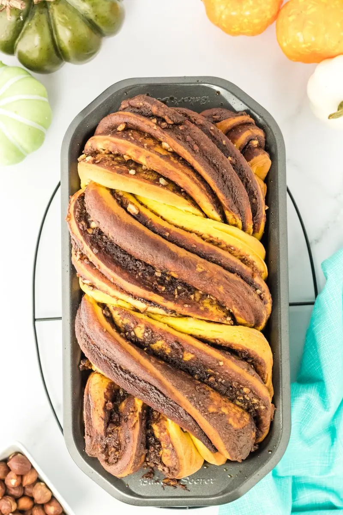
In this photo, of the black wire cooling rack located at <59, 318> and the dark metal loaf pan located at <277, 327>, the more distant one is the black wire cooling rack.
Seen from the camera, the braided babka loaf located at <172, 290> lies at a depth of 17.0 inches.
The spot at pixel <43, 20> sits 20.0 inches from the camera.
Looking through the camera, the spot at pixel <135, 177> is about 17.0 inches away.
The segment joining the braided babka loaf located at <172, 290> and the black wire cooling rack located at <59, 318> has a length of 5.6 inches.
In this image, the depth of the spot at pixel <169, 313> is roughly 17.1 inches.
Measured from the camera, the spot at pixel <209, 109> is 18.9 inches away.
